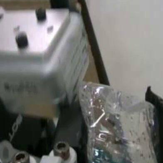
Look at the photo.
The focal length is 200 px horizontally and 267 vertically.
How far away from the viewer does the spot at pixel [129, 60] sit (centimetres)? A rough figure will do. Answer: 56 cm
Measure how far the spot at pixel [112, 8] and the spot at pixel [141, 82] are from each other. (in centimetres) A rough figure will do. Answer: 24 cm
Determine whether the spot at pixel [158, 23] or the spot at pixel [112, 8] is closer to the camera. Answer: the spot at pixel [158, 23]
